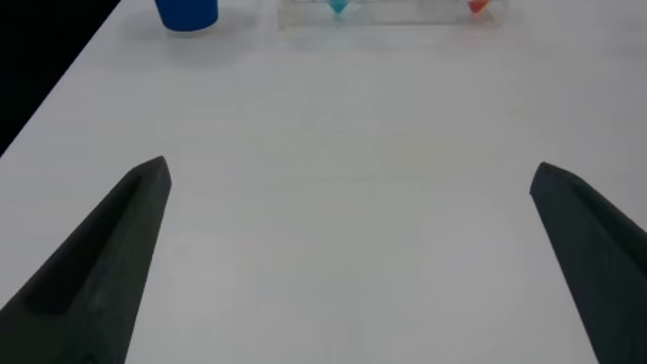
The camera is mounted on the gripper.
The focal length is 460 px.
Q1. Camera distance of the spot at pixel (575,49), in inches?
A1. 18.3

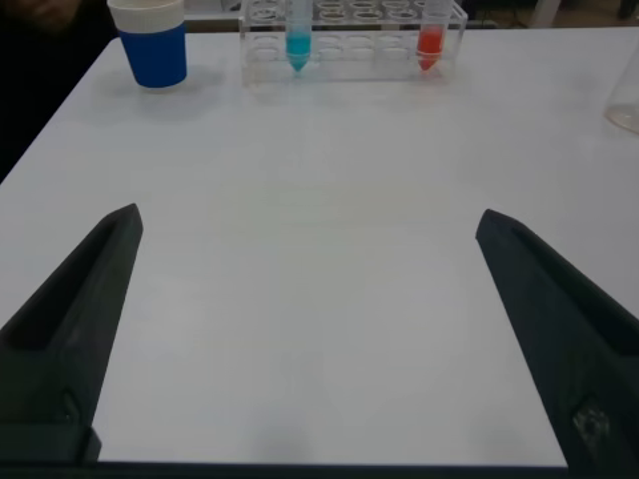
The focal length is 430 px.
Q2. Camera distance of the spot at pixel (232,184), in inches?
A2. 14.0

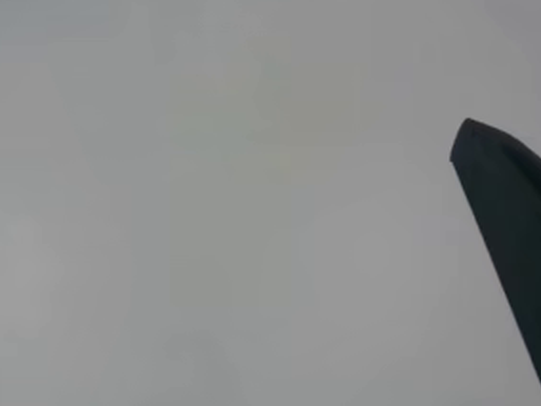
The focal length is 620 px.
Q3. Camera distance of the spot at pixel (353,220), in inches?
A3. 11.9

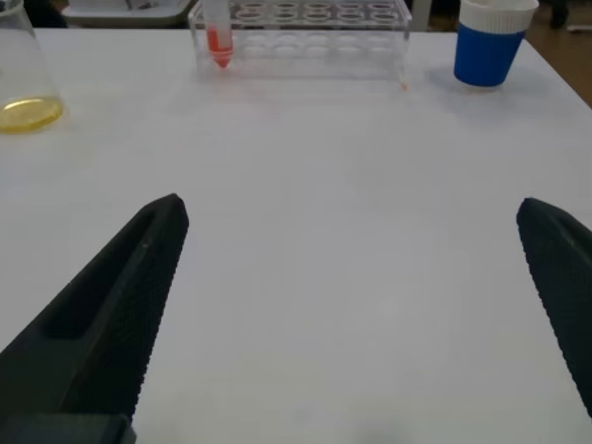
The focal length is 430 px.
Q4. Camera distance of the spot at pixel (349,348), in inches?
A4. 9.9

